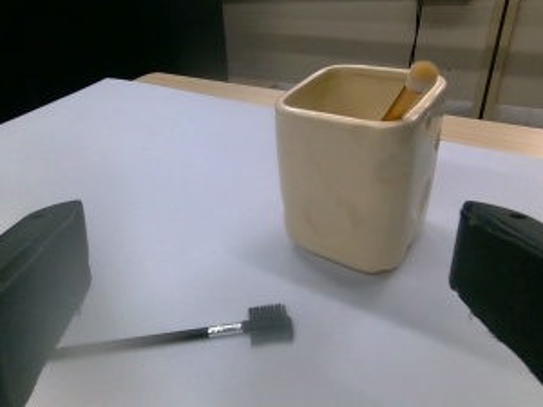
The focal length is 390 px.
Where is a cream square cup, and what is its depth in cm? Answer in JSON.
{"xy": [359, 167], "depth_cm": 20.7}
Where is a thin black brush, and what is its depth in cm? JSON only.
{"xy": [214, 331], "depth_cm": 23.4}
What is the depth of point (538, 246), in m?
0.071
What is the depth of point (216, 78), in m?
1.493
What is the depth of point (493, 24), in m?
1.190
